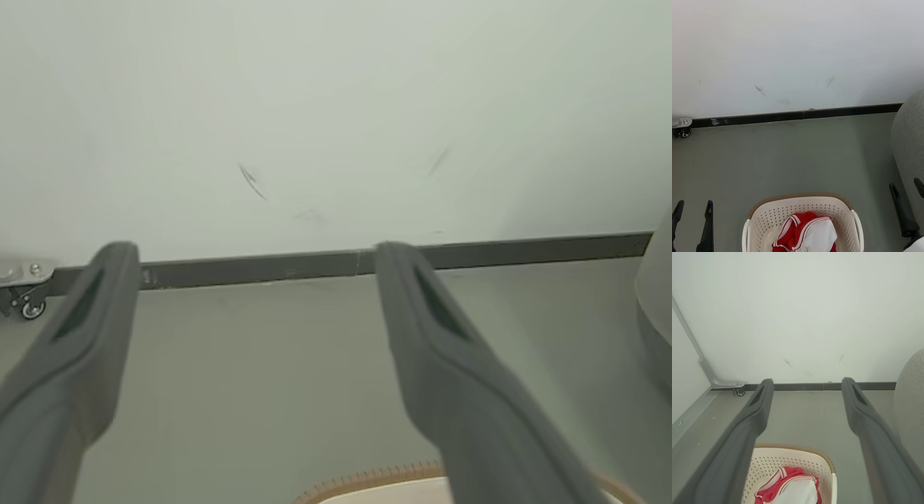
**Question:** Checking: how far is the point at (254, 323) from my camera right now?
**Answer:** 869 mm

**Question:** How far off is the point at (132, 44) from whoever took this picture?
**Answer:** 699 mm

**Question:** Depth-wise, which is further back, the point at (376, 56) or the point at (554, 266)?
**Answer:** The point at (554, 266)

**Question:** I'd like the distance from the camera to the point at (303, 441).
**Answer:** 729 mm

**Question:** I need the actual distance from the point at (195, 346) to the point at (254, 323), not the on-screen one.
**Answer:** 91 mm

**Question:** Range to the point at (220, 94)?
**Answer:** 761 mm

